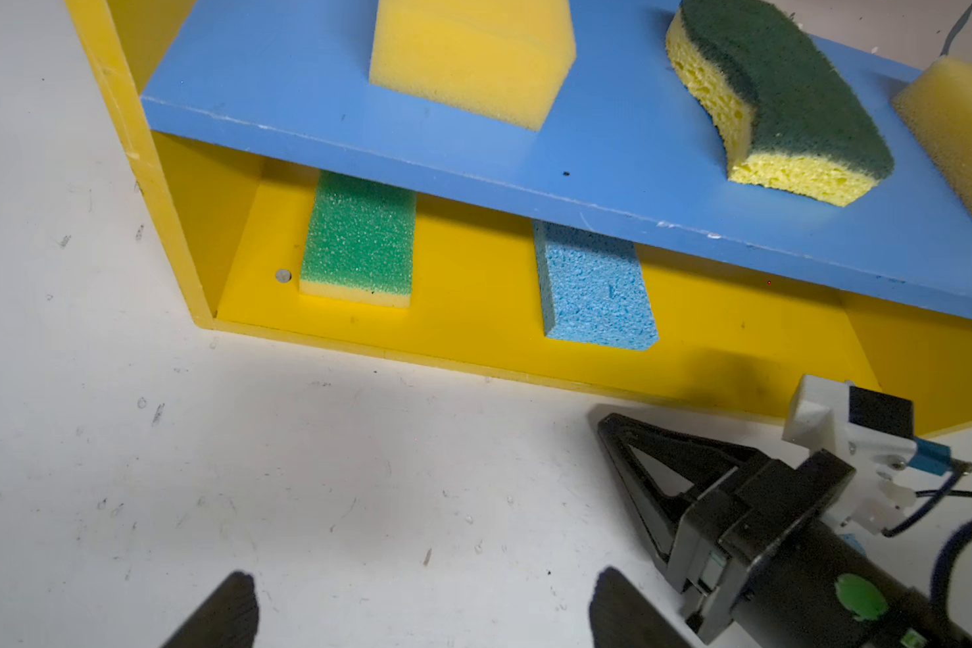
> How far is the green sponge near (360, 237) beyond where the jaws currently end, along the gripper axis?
21 centimeters.
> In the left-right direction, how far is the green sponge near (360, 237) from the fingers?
That's 3 centimeters left.
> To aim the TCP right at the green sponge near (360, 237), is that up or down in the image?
Camera frame says up.
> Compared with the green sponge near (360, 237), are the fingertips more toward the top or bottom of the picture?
The fingertips are closer to the bottom edge than the green sponge near (360, 237).
